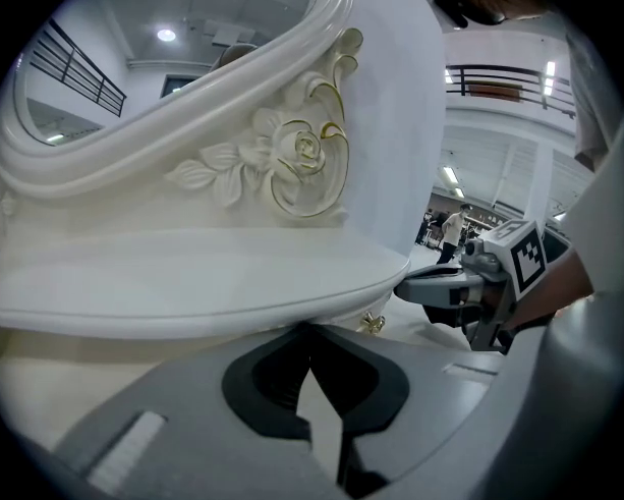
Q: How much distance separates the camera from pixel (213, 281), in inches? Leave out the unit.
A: 3.9
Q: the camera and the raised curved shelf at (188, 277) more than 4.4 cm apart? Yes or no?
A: yes
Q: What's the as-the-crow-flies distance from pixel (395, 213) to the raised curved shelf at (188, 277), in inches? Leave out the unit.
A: 18.1
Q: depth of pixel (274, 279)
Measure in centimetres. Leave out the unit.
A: 10.6
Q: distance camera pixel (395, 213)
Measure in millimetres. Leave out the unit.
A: 396
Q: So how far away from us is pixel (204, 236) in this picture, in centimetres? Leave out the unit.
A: 14.1
